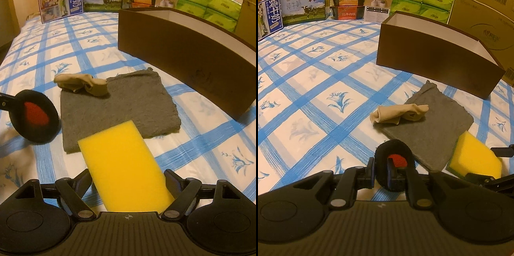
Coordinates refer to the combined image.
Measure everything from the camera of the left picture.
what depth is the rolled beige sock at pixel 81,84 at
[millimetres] 233 millimetres
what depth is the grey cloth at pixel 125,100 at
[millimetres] 237 millimetres
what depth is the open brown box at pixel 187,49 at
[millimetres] 231 millimetres
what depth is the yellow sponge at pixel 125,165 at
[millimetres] 133 millimetres
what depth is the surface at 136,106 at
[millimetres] 230 millimetres
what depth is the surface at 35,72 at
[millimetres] 304 millimetres
